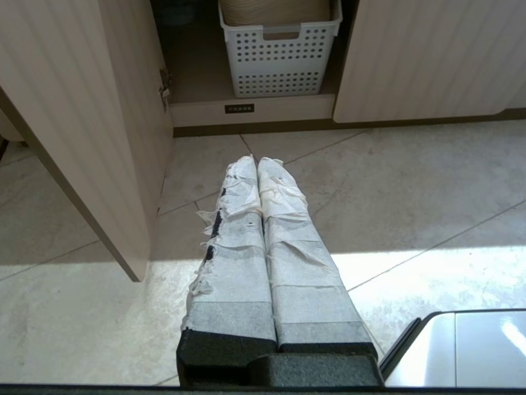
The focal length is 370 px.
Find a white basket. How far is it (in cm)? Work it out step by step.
Pixel: (277, 66)
Opposite edges: (229, 58), (333, 38)
Apparent size = √((333 − 229)² + (58 − 38)²) = 106 px
Real size ≈ 23.2 cm
Distance = focal length × real size ÷ apparent size = 370 × 23.2 ÷ 106 = 81.0 cm
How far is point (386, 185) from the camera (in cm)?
85.4
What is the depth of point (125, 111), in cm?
61.5
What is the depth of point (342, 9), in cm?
82.4
